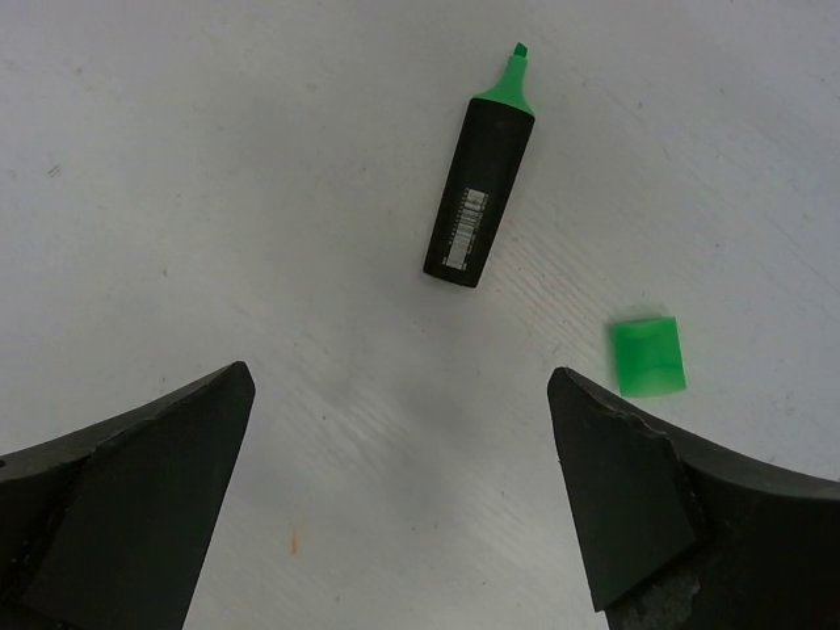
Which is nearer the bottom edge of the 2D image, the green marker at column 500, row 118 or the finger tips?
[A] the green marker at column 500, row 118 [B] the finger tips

B

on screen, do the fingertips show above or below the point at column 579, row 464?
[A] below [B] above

B

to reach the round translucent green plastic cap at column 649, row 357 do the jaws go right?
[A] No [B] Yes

B

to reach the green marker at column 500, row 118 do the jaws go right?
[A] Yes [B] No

A

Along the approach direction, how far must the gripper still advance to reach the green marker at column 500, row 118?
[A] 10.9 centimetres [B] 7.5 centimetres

A

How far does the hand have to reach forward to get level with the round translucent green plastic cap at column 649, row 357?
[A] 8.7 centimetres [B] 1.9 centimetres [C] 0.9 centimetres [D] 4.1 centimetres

D

